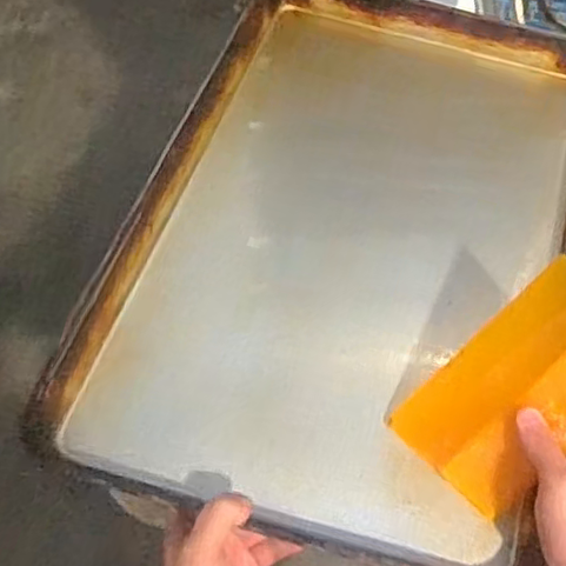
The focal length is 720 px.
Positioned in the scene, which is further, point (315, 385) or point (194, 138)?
point (194, 138)

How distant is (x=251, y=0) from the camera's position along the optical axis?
2.661 ft

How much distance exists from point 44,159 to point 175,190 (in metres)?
1.313

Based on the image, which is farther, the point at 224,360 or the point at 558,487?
the point at 224,360

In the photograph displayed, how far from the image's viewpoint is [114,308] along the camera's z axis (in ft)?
2.126

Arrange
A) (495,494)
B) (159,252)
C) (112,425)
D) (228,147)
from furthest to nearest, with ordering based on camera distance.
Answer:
(228,147), (159,252), (112,425), (495,494)

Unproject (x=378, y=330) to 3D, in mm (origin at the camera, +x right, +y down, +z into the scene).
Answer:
(88, 43, 654)

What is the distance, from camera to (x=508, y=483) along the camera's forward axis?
0.548m

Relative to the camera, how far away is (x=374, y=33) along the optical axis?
85.0 cm

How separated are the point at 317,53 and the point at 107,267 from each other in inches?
15.02

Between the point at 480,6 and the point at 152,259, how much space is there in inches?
34.37

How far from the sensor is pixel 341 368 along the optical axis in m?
0.635

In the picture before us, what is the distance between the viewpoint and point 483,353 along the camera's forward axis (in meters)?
0.558

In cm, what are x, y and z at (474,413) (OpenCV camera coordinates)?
(15.4, 10.5, 56.4)

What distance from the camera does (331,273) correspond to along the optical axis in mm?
695

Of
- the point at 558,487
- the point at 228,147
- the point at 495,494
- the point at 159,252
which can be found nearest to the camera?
the point at 558,487

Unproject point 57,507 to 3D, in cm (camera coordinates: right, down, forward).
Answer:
(-49.5, 49.9, 167.1)

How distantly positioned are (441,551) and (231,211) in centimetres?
37.7

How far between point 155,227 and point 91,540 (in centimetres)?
118.0

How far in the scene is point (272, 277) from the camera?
69.5cm

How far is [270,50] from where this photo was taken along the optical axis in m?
0.841

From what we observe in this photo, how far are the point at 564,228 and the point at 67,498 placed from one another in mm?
1345
